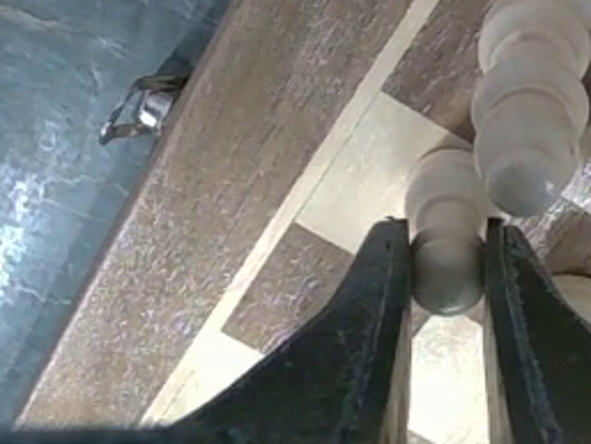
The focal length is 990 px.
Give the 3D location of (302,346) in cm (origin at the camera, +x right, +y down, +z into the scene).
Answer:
(0.1, 1.2, 10.0)

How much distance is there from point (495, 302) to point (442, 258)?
1.04 inches

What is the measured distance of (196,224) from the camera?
0.178m

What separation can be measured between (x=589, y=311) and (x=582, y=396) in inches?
3.26

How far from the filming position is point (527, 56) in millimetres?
125

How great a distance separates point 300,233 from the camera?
174 millimetres

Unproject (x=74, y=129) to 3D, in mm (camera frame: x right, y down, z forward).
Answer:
(-42, -19, 204)

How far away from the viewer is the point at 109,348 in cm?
20.1

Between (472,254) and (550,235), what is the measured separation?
0.032 meters

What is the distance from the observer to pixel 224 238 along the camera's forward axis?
0.586 ft

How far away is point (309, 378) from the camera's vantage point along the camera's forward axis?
9.1cm

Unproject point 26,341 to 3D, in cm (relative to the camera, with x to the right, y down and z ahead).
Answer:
(-6.0, 2.7, 24.3)

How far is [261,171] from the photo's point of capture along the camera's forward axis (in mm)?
168

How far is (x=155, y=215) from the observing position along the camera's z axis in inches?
7.06

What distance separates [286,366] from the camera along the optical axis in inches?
3.72

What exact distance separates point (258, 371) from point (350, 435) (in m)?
0.021
